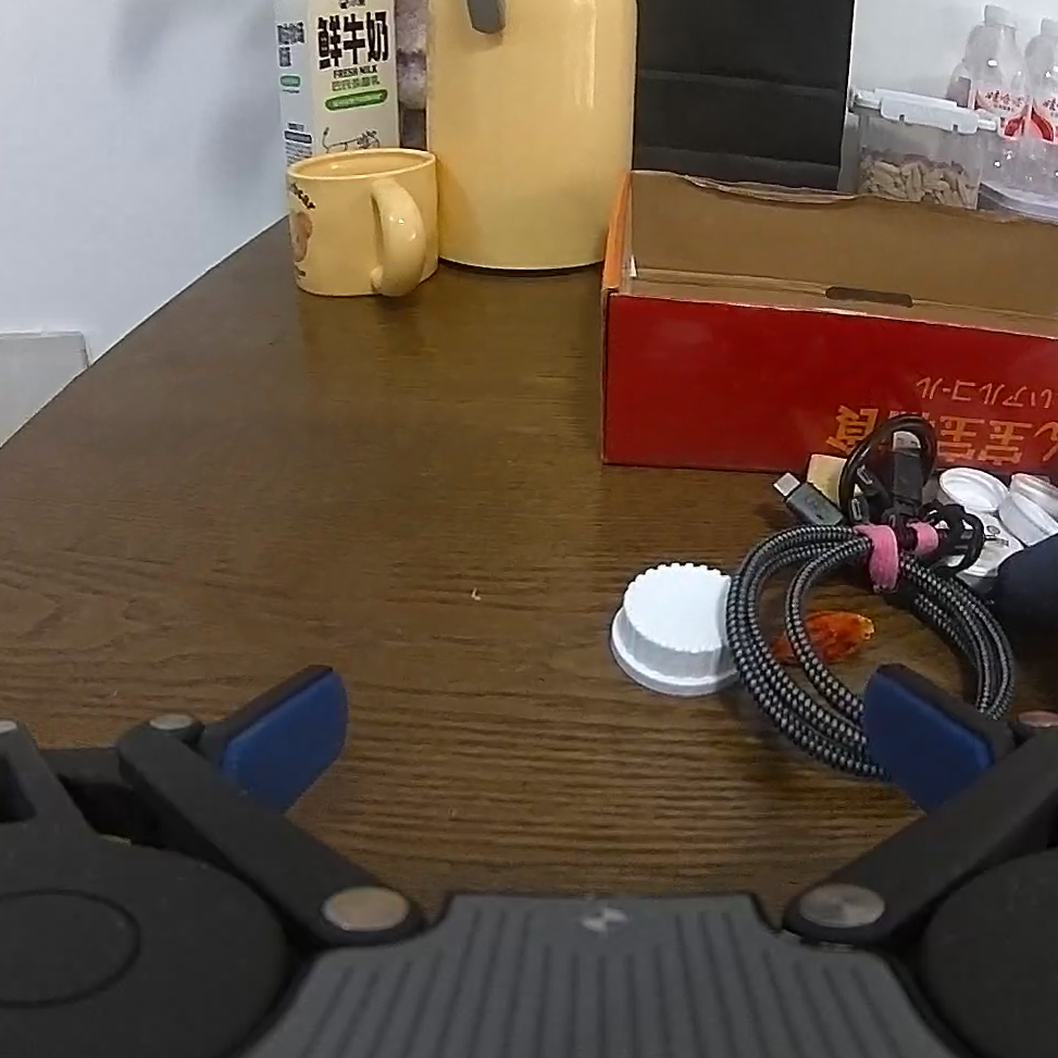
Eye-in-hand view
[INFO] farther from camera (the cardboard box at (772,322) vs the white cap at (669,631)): cardboard box
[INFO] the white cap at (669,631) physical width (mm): 32
